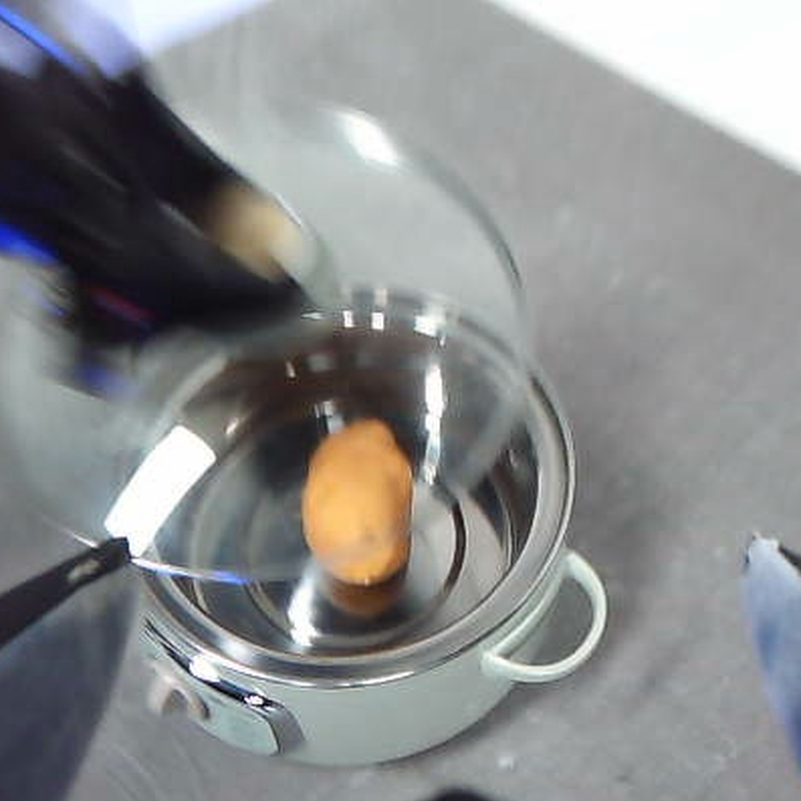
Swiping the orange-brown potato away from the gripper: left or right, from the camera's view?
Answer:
left
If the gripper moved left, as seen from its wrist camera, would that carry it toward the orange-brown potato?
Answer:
yes
